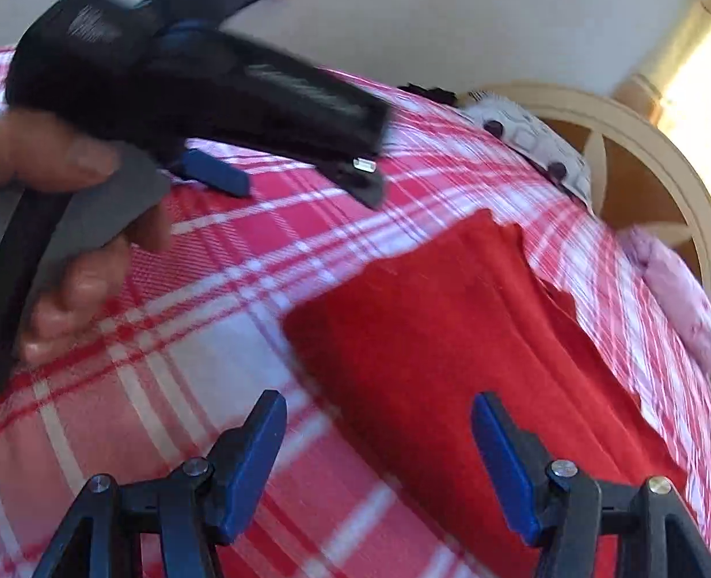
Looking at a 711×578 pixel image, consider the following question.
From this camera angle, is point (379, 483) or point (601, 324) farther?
point (601, 324)

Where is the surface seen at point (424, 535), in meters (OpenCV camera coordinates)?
(0.028, 0.104, 0.121)

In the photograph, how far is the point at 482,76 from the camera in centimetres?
154.8

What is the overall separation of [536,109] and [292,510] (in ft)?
6.012

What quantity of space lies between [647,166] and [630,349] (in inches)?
51.11

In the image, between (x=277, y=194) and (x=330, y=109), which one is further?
(x=277, y=194)

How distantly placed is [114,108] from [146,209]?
0.043m

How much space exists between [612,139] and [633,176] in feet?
0.647

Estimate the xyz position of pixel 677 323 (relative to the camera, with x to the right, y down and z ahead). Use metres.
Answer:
(1.093, 0.105, 0.822)

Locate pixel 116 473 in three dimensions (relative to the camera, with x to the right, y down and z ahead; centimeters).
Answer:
(-8.2, 6.0, 8.7)

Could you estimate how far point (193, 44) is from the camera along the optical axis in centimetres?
7.2

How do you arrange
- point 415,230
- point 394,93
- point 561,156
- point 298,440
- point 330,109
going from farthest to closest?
point 561,156 > point 394,93 > point 415,230 > point 298,440 > point 330,109

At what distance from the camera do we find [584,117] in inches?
49.19

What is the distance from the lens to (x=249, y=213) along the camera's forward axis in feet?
0.716

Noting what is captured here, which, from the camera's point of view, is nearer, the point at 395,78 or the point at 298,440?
the point at 298,440

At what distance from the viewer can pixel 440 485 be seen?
5.11 inches

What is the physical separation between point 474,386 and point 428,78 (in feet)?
6.697

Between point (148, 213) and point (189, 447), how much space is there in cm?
8.8

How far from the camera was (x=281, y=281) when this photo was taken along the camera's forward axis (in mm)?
192

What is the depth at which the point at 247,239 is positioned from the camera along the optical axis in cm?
20.1

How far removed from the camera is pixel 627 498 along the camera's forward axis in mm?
55

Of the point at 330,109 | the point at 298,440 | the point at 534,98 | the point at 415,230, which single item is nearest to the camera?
the point at 330,109

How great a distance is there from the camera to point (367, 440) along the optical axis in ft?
0.470
